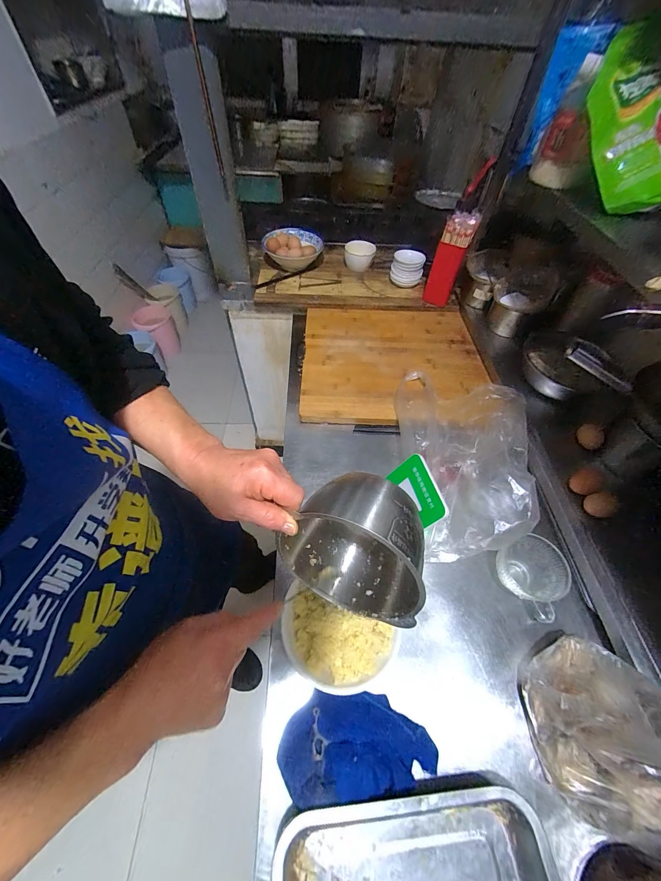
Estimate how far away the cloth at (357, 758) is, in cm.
39.7
